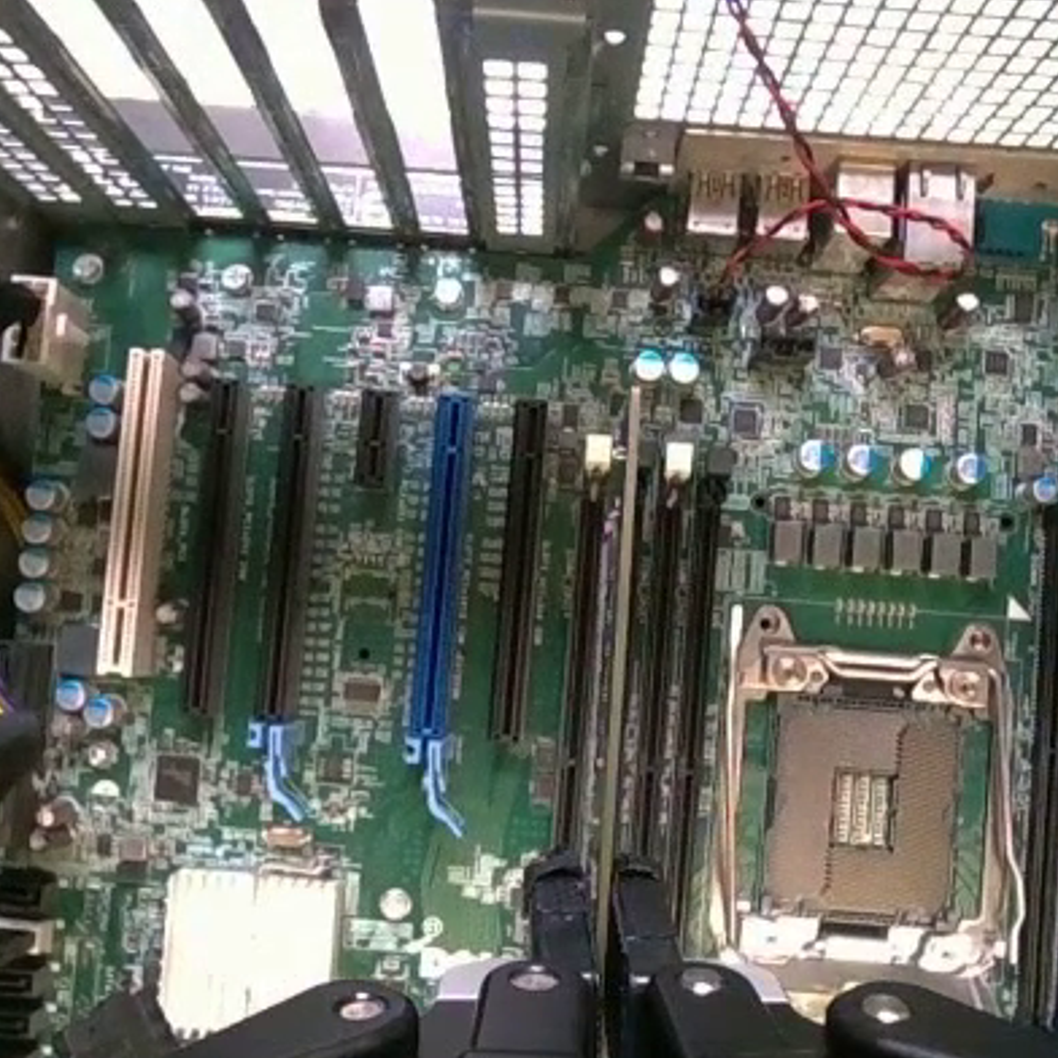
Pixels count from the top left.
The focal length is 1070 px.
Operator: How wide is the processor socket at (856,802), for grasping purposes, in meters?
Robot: Just about 0.077 m.
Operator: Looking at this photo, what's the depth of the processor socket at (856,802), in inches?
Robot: That's 11.0 in.
